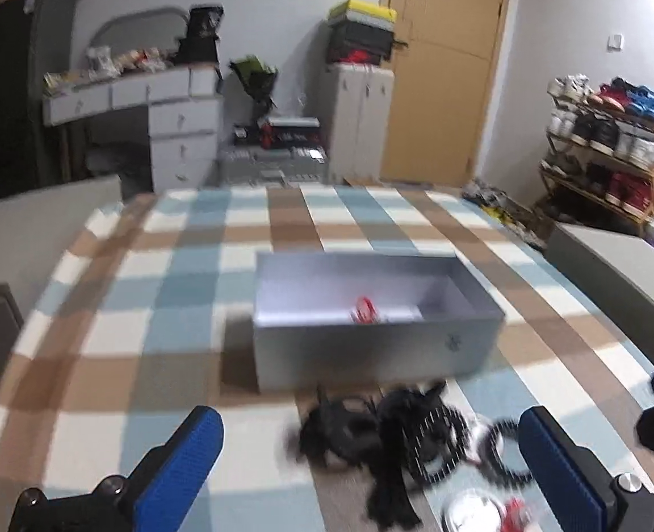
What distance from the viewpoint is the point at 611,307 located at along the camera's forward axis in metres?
0.380

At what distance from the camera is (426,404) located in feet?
0.618

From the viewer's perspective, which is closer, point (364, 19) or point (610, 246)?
point (610, 246)

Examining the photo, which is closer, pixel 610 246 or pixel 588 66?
pixel 610 246

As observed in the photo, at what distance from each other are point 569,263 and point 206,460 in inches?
22.89

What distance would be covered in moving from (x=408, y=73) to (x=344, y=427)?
2.313 meters

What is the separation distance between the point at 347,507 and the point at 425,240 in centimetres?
39.3

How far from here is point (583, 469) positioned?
0.056m

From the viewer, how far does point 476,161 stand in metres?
2.385

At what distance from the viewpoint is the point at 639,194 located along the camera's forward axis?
979 millimetres

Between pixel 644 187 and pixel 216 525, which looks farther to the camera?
pixel 644 187

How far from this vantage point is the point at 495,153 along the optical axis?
7.385 ft

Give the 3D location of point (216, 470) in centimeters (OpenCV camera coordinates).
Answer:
(-7.1, 12.0, 17.8)

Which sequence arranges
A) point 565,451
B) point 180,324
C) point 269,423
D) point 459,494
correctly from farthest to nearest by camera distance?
point 180,324 → point 269,423 → point 459,494 → point 565,451

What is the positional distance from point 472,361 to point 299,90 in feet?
6.752

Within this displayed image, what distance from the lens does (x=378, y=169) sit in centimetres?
176.2

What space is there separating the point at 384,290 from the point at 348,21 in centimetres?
166.8

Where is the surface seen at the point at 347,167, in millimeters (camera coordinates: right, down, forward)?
(92, -497, 1713)

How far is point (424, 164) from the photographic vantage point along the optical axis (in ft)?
7.729

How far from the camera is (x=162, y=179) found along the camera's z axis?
5.204ft

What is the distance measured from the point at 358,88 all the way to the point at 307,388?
5.239ft

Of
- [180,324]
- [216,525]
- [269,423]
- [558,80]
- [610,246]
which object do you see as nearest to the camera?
[216,525]

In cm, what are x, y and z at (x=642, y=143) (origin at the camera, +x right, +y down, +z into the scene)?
(120.9, -55.5, 90.0)
